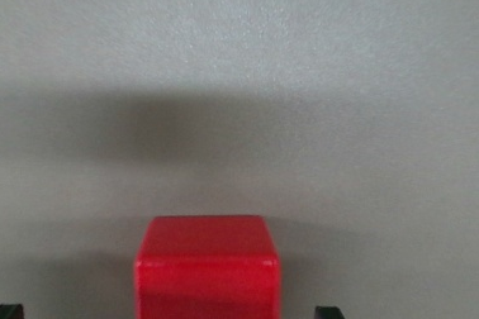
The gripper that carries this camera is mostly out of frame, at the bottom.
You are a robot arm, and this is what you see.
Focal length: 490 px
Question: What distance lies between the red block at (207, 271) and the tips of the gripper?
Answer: Around 0.02 meters, I'd say.

